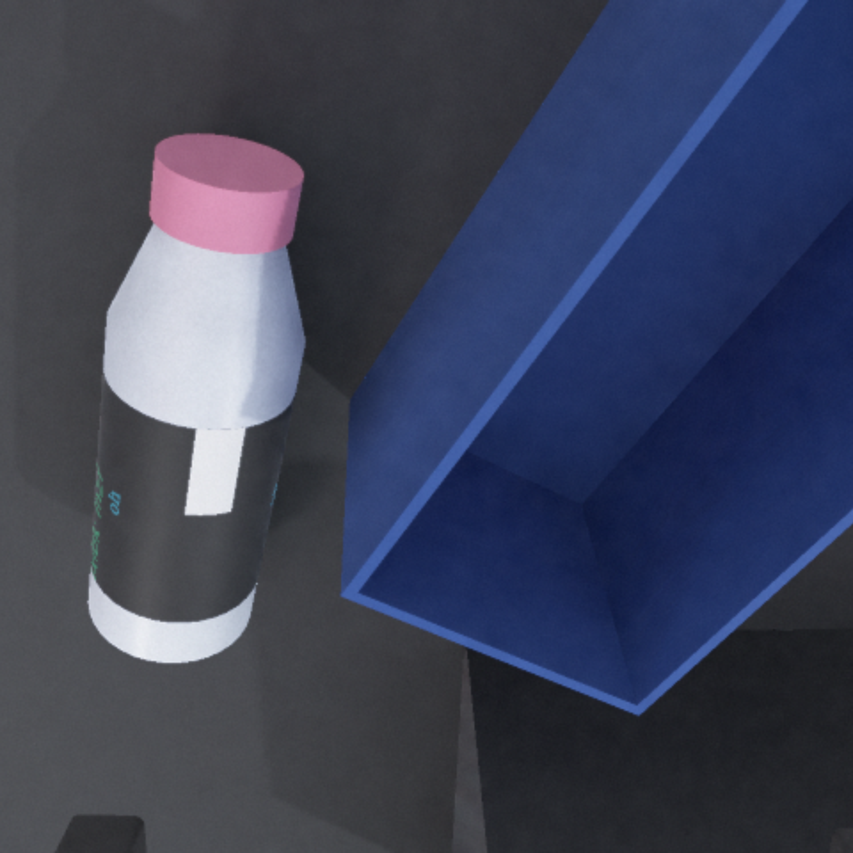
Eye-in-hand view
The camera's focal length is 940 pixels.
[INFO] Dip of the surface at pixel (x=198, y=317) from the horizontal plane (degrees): 20 deg
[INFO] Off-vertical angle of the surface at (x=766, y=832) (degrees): 0 deg
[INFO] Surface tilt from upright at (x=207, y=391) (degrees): 81 deg
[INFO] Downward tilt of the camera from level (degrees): 55 deg
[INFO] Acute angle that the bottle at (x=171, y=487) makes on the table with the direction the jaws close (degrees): 77 deg
